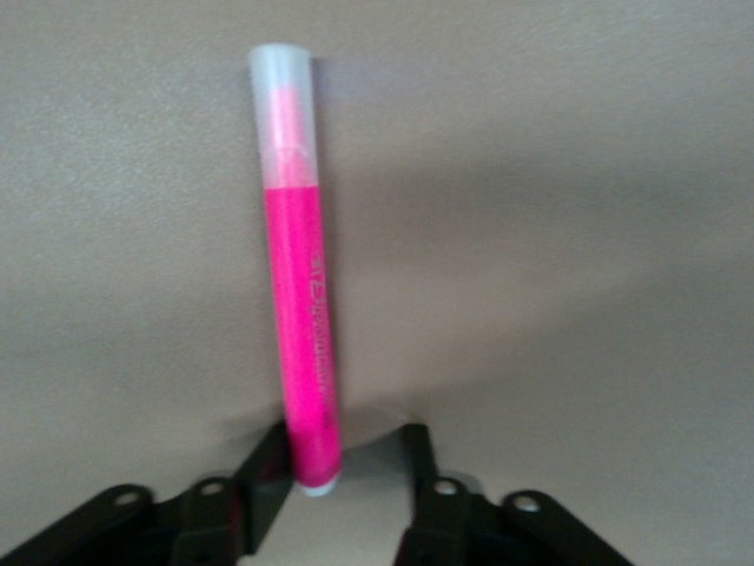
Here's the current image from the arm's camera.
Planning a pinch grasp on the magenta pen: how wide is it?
1.5 cm

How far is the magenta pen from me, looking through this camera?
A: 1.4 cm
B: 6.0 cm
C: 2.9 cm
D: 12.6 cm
D: 12.6 cm

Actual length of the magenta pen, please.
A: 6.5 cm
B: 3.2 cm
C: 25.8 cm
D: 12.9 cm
D: 12.9 cm

